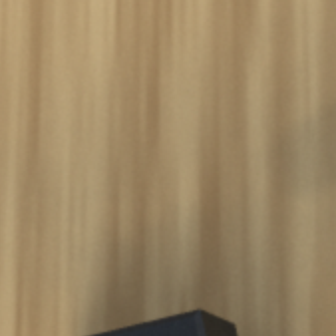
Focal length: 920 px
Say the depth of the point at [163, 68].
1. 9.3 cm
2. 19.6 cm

2.

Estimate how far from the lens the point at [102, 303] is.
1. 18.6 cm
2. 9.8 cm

1.

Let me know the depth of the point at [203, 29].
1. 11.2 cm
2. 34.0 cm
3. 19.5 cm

3.

